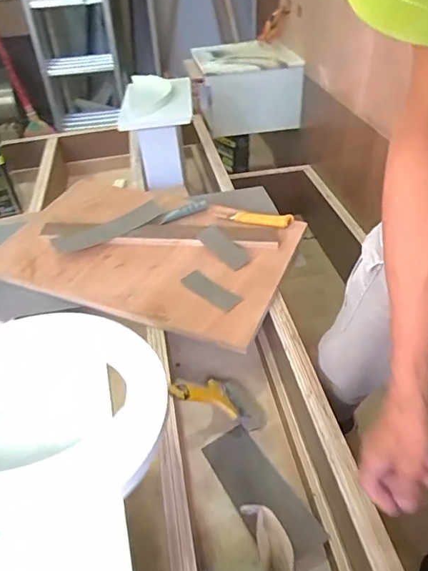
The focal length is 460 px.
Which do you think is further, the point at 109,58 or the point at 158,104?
the point at 109,58

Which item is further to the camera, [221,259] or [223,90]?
[223,90]

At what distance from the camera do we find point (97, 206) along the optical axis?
1.20 metres

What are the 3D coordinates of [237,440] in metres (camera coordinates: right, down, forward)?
(0.045, 0.295, 0.868)

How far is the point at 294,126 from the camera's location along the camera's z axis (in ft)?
6.29

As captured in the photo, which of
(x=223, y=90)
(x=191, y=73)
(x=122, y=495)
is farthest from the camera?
(x=191, y=73)

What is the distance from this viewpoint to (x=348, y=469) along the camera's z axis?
0.66 meters

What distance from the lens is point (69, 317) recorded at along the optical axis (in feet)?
2.02

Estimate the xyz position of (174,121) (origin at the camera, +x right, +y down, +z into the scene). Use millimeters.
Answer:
(-108, -448, 1260)

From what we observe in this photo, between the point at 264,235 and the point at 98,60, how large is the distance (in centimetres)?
181.0

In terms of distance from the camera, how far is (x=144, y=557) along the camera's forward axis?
0.68 meters

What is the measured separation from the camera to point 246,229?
108.2 cm

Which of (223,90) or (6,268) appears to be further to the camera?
(223,90)

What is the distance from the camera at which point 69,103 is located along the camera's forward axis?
2.60 m

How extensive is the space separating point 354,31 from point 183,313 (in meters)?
1.12

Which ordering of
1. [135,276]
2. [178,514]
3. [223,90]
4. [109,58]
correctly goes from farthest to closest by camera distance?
[109,58] → [223,90] → [135,276] → [178,514]

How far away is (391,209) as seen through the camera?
36.8cm

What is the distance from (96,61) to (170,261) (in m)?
1.81

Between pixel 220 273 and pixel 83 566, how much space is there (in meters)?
0.65

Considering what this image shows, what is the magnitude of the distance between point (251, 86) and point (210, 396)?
4.492ft

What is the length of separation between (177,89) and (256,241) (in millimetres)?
651

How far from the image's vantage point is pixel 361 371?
0.66 metres

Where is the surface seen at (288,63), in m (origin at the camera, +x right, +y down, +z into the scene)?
(0.289, -0.864, 1.795)
